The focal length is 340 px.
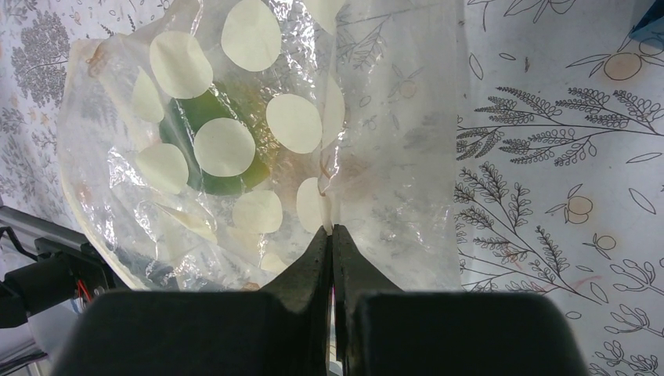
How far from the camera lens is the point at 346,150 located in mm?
200

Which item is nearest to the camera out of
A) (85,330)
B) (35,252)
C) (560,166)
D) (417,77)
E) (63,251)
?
(85,330)

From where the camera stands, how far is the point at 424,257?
20.0 cm

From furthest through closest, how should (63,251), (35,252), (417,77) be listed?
(35,252) → (63,251) → (417,77)

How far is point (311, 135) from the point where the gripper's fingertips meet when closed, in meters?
0.048

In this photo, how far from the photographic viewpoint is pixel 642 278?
150 millimetres

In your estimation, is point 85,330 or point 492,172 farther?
point 492,172

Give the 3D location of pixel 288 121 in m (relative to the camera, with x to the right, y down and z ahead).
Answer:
(-0.022, -0.033, 0.160)

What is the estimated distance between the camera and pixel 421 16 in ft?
0.549

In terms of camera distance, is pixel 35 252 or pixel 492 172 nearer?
pixel 492 172

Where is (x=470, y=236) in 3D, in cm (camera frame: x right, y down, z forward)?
(7.4, 2.4, 18.4)

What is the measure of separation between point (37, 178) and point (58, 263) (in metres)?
0.122

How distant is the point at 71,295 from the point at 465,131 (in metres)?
0.536

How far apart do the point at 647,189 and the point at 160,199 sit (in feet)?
0.737

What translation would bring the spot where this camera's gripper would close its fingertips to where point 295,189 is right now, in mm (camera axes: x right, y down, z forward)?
(-19, -19, 19)

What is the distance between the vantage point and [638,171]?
0.462 feet

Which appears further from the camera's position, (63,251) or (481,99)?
(63,251)

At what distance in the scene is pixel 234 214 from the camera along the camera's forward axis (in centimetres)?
17.4

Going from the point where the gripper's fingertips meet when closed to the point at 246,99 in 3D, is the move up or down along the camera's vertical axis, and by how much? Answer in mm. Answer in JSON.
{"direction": "up", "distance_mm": 62}

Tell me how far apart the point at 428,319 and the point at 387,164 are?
167mm

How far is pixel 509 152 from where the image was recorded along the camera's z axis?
16.4 cm

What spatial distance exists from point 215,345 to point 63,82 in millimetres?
448

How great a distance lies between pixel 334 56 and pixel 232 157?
77 millimetres

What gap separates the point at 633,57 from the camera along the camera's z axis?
0.133 m

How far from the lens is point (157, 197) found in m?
0.174

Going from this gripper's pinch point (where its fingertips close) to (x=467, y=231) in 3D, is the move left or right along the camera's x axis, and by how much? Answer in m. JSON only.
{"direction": "right", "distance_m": 0.073}

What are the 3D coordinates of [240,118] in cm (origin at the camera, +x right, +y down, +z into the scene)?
(-4.5, -3.5, 16.0)
